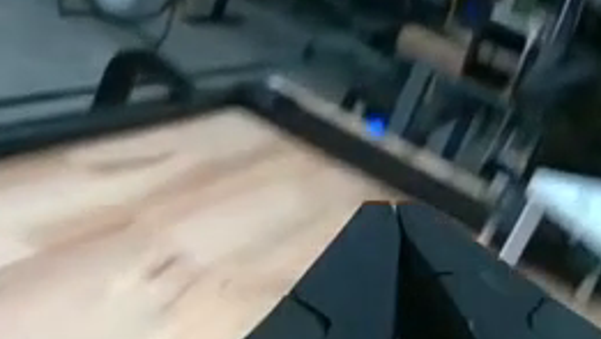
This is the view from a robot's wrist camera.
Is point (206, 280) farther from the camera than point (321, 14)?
Nope
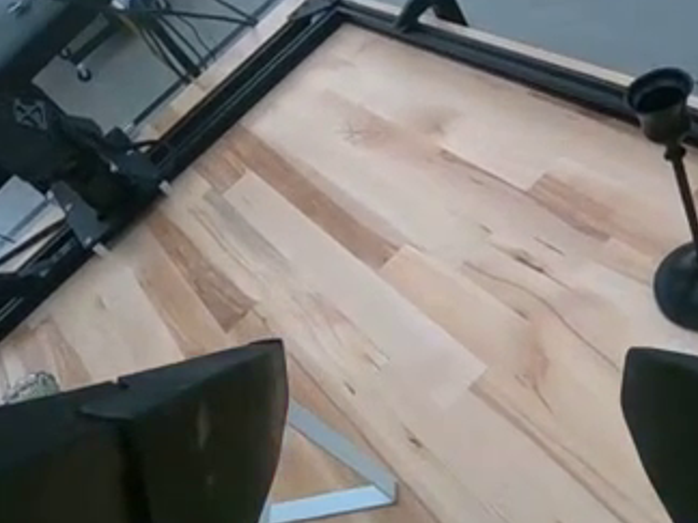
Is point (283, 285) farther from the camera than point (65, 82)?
Nope
